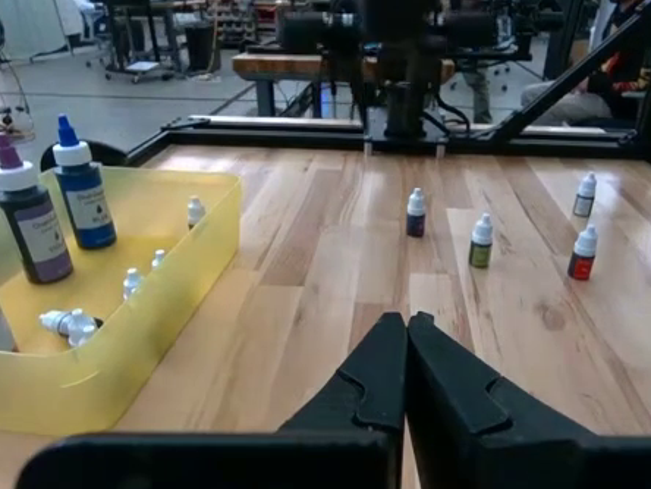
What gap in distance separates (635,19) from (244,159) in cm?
59.9

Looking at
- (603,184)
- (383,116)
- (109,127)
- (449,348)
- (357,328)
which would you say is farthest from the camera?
(109,127)

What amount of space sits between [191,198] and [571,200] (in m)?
0.437

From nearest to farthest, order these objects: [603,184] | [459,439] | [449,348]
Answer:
[459,439], [449,348], [603,184]

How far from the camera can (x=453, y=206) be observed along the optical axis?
549 millimetres

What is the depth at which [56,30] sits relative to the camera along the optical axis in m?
4.766

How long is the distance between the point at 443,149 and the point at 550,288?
15.06 inches

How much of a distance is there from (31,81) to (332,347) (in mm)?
5356

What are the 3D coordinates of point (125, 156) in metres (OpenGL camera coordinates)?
(-0.261, 0.115, -0.649)

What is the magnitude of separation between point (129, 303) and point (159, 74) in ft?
17.010

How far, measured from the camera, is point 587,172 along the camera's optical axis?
651mm

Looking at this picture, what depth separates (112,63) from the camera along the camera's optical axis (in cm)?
481.0

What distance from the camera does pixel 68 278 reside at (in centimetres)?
42.8

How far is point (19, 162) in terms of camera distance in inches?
15.34

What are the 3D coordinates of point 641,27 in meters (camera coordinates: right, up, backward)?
(0.451, 0.311, -0.643)

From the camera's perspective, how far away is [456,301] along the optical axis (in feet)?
1.226

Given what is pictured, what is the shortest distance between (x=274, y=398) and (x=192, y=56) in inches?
201.65

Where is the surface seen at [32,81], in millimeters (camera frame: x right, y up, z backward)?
(-2701, 1507, -4668)

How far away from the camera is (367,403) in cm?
6.4

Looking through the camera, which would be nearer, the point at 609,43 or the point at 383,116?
the point at 609,43

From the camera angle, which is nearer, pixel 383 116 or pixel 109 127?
pixel 383 116

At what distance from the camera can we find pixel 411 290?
0.392 m

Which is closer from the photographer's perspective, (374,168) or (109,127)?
(374,168)
